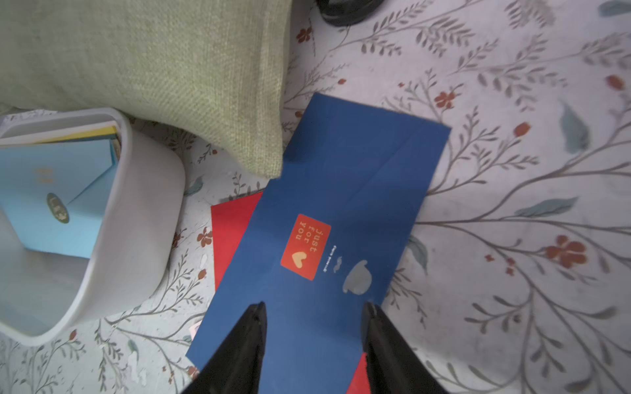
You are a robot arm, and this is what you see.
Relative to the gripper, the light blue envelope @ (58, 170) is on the left.
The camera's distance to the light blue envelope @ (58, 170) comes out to 18.7 cm.
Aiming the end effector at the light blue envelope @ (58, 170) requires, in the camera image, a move up.
